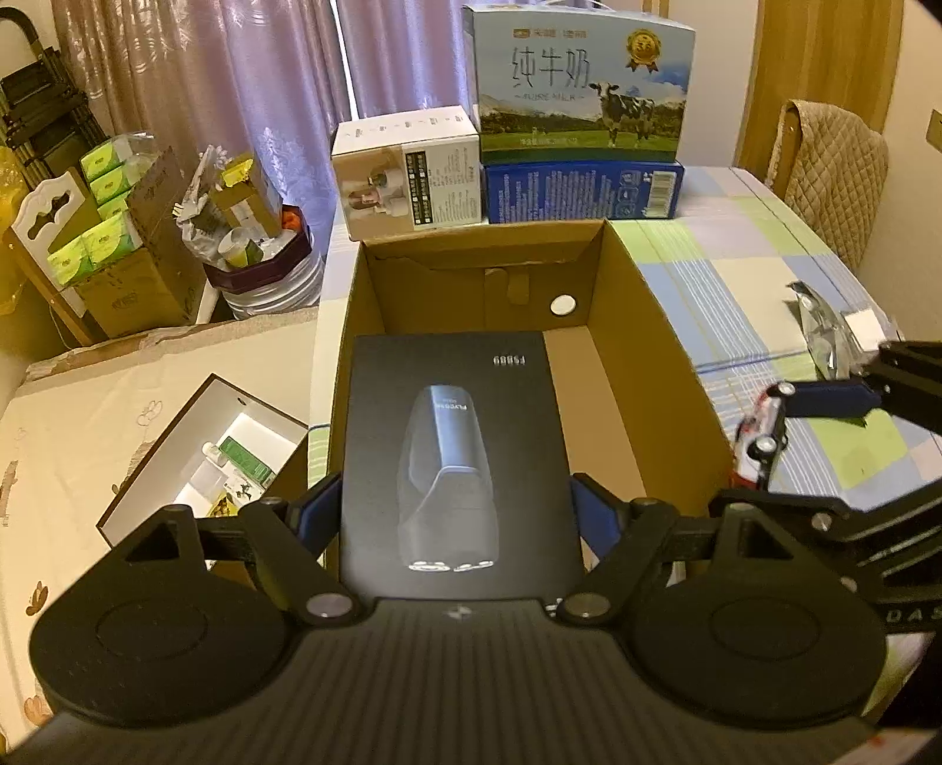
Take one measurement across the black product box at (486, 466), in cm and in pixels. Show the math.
Actual size ≈ 7.5 cm
Opposite edges: (344, 463), (567, 468)
Size in pixels = √((567 - 344)² + (468 - 463)²) = 223 px
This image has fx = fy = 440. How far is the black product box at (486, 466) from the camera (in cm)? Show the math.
Depth = focal length × actual size / size in pixels = 440 × 7.5 / 223 = 14.8 cm
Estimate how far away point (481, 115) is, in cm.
44.4
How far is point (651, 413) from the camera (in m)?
0.302
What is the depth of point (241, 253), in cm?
92.5
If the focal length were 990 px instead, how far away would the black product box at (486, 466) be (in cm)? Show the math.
Depth = focal length × actual size / size in pixels = 990 × 7.5 / 223 = 33.3 cm
